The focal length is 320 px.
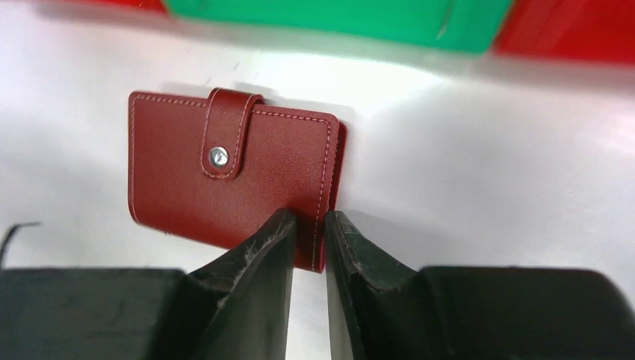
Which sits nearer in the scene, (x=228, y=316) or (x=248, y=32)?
(x=228, y=316)

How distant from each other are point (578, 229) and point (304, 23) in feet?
0.461

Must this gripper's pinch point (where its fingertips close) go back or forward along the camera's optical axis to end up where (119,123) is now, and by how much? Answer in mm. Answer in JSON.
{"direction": "forward", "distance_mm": 38}

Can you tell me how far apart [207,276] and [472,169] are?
119 millimetres

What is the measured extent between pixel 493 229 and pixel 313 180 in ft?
0.276

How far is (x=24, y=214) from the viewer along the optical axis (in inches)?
8.76

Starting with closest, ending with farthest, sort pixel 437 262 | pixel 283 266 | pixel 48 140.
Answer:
pixel 283 266, pixel 437 262, pixel 48 140

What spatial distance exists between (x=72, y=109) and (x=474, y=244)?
0.237m

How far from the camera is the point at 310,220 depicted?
144 millimetres

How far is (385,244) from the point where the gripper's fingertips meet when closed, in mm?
41

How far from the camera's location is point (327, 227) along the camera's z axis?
5.31 inches

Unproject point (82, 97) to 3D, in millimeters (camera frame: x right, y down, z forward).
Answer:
(-139, -48, 191)

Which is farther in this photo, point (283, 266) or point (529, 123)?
point (529, 123)

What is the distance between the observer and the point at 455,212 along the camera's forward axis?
14.7cm

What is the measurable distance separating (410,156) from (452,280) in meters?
0.120

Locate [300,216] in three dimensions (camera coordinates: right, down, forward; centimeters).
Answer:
(-0.6, 1.7, 14.5)

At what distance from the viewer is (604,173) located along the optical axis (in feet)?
0.424

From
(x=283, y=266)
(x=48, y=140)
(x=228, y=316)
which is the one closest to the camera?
(x=228, y=316)

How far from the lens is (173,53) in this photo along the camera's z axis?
170mm

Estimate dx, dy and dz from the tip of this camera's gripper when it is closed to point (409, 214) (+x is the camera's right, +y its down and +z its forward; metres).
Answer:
(0.047, -0.001, 0.004)

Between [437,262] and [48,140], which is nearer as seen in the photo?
[437,262]

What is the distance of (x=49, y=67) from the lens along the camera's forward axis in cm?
19.3

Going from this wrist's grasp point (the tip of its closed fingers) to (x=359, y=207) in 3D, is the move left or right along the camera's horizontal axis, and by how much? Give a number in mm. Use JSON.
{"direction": "right", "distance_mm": 24}

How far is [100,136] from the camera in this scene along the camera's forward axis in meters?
0.192

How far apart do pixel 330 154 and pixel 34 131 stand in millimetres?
202

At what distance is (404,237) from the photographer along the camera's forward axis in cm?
15.6

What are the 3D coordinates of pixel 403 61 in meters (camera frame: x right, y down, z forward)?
(0.039, -0.051, 0.141)
